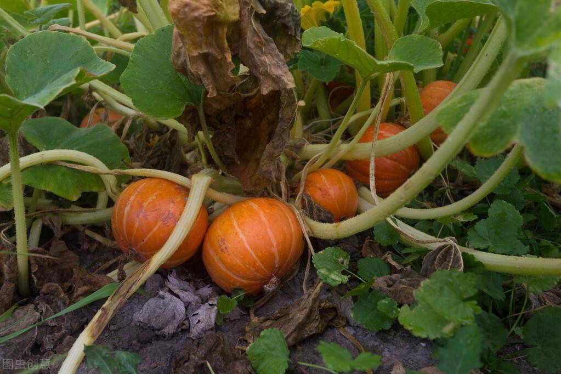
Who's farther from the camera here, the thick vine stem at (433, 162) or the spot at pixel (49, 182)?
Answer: I'd go with the spot at pixel (49, 182).
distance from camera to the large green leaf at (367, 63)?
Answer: Estimated at 1.25 m.
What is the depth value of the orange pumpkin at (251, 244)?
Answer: I'd estimate 1.34 m.
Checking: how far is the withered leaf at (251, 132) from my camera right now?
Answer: Roughly 1.43 m.
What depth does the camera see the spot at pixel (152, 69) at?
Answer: The camera is 1.34 m from the spot at pixel (152, 69).
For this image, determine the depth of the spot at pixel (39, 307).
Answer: Roughly 1.33 m from the viewpoint.
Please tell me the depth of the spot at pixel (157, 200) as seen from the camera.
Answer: Its depth is about 1.38 m.
